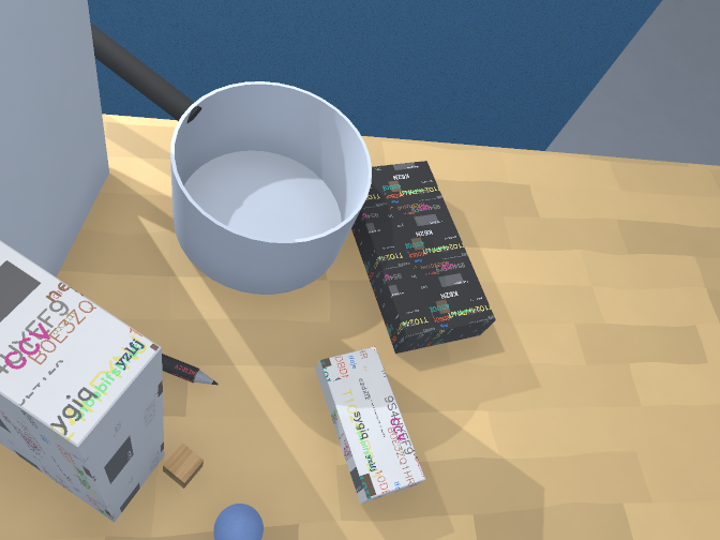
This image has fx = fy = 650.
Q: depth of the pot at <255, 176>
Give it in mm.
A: Close to 639 millimetres.
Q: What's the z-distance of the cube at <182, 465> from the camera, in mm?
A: That's 475 millimetres.
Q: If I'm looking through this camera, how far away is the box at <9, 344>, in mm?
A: Close to 289 millimetres.
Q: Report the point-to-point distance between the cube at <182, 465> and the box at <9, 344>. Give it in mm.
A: Just about 219 millimetres.
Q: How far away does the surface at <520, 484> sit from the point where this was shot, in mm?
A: Roughly 558 millimetres from the viewpoint.
